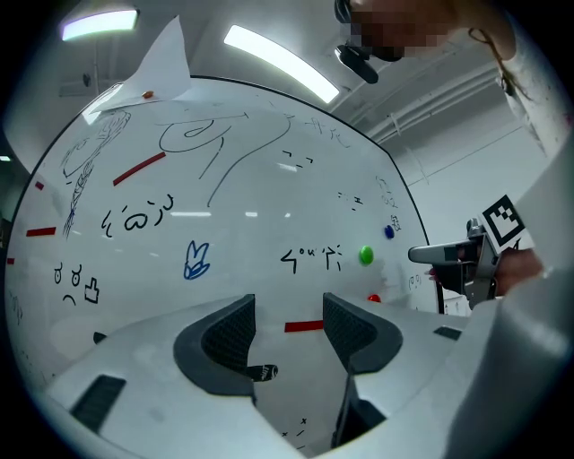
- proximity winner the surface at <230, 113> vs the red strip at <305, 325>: The red strip at <305, 325>.
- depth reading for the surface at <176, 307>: 3.6 inches.
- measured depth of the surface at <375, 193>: 11.8 inches.
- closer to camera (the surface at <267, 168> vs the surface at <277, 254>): The surface at <277, 254>.
